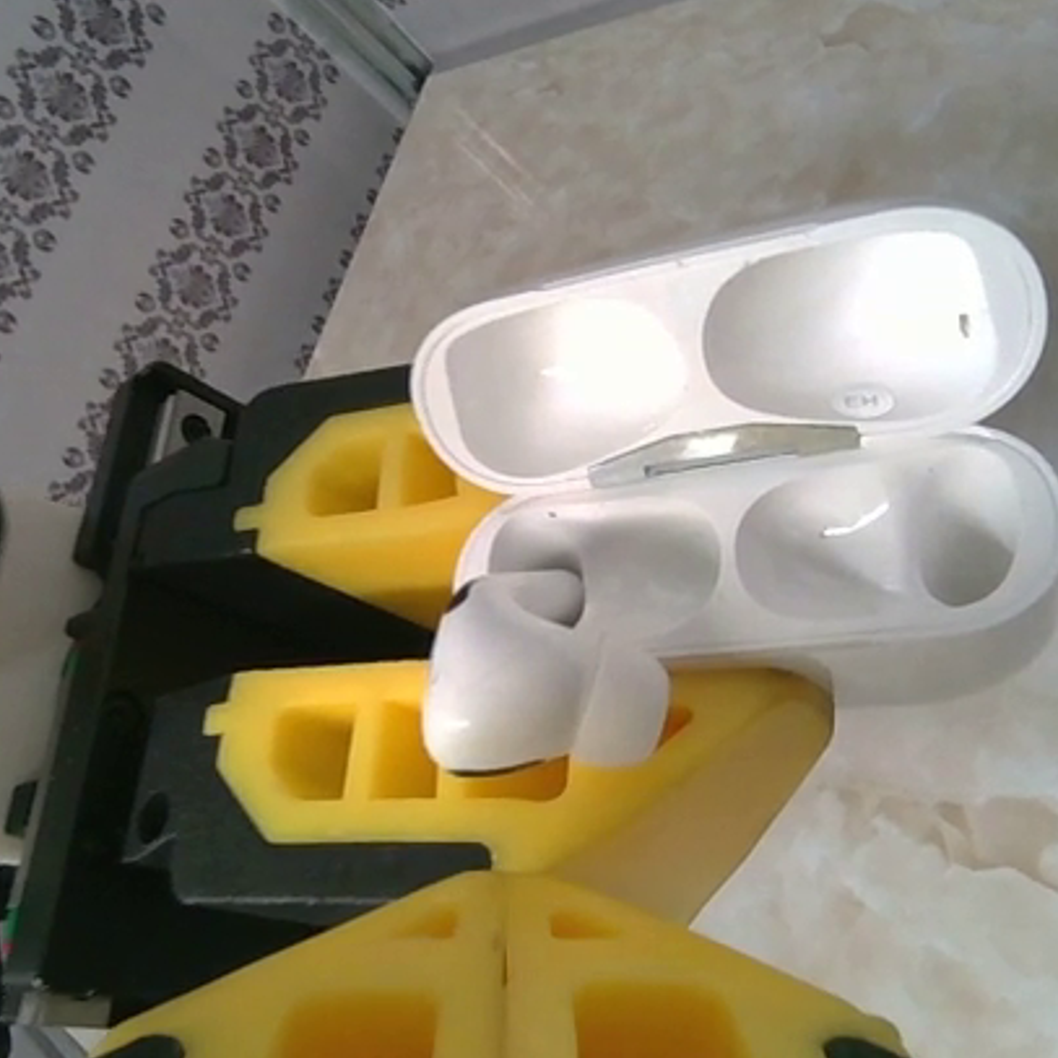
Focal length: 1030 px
**Question:** Can I get the width of the white earbud in mm? Spell it out.
**Answer:** twenty-two millimetres

**Question:** How wide does the hand have to open to take the white charging case in mm? Spell it out.
**Answer:** fifty millimetres

**Question:** Please give distance of the white charging case seen at (723, 430) from the white earbud seen at (529, 684). [mm] Spell it out.
**Answer:** thirty-two millimetres

